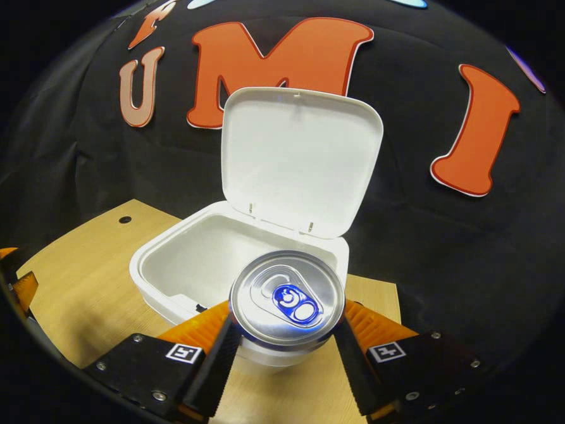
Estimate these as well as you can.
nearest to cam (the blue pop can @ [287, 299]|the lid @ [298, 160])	the blue pop can
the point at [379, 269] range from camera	0.50 metres
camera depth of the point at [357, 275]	0.55 metres
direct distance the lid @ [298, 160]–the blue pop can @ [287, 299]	0.17 metres
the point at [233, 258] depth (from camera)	0.35 metres
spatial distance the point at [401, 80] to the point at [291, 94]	0.20 metres
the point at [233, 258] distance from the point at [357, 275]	0.39 metres
